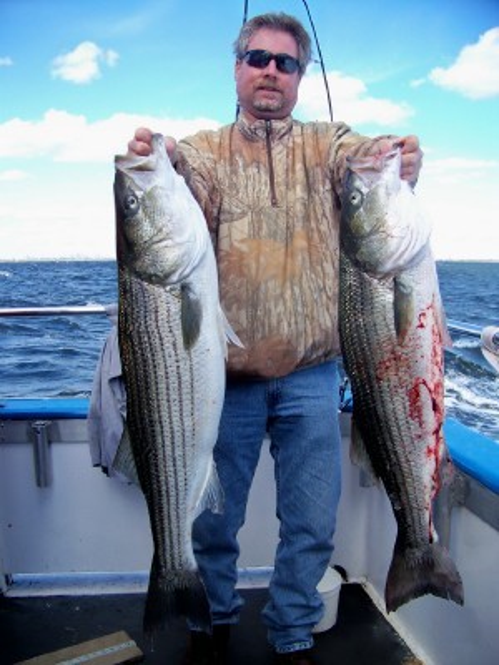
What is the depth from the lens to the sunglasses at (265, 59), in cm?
170.0
